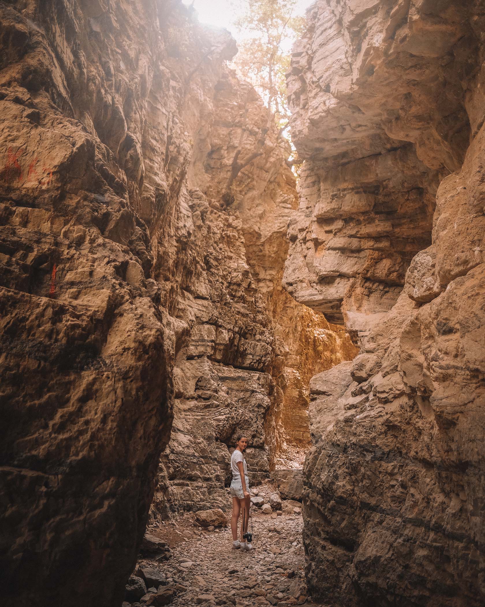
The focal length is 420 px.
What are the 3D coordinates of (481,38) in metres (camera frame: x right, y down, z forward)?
(2.29, -2.55, 4.00)

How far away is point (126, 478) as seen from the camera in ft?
10.2

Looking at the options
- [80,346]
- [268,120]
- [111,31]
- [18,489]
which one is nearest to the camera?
[18,489]

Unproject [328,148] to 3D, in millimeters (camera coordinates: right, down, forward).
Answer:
(1883, -3400, 9164)

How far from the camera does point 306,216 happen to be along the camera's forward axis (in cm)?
1055

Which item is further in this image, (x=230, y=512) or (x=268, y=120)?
(x=268, y=120)

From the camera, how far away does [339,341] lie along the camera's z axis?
68.6 ft

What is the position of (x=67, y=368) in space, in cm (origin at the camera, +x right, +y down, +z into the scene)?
(-126, 46, 299)

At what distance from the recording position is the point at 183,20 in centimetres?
1298

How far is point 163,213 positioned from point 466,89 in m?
6.50

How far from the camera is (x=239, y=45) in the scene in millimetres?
18406

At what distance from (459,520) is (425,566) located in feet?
1.79

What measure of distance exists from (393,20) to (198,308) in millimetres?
7771

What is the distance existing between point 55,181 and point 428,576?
461cm

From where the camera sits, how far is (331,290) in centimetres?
979

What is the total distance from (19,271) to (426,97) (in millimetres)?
5512

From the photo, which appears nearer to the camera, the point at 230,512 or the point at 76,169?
the point at 76,169

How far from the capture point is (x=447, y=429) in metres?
3.58

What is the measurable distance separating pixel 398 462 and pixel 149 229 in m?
6.63

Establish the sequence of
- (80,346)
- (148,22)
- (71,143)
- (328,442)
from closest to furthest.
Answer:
1. (80,346)
2. (71,143)
3. (328,442)
4. (148,22)

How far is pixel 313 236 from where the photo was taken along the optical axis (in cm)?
1019

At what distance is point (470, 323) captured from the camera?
3424mm

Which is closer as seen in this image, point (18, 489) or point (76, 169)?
point (18, 489)
